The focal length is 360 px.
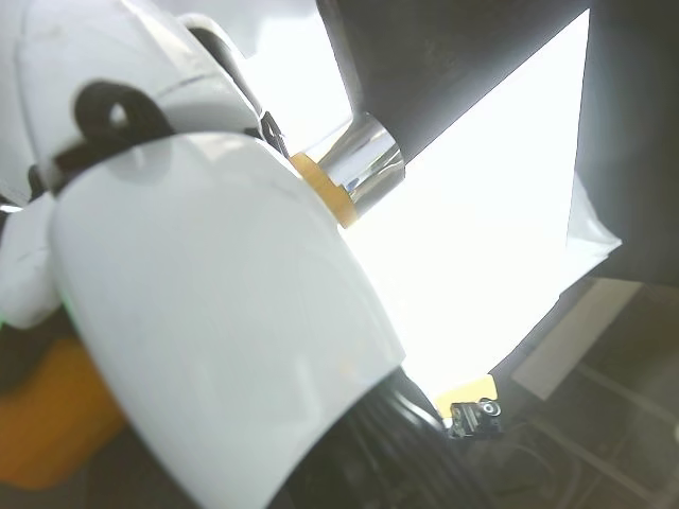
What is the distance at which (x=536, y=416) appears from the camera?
6.660 ft

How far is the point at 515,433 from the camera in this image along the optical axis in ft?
6.658

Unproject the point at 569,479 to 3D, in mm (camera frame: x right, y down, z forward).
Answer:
(1222, 1100, 1932)

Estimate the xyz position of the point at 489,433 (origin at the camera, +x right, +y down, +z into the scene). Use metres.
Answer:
(0.128, 0.139, 0.327)

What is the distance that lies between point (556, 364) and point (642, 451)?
0.661 meters

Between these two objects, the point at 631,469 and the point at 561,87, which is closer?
the point at 561,87

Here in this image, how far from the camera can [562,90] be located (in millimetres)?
428

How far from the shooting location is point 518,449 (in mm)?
2021

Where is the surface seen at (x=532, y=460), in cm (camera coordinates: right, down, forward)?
(104.1, 102.1, 200.3)

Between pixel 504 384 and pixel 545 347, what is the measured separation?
33.0 cm

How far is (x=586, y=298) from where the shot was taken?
186.9cm

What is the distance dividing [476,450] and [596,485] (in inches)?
25.42

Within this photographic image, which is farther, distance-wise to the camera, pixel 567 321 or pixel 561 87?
pixel 567 321

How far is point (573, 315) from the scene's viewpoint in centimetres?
185.6

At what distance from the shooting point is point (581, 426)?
6.511ft

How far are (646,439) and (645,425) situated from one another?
0.070m

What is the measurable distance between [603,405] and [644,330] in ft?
1.619

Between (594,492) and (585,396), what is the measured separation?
0.508m

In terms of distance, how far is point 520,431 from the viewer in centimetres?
202.8

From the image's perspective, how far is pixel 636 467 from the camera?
1792 millimetres
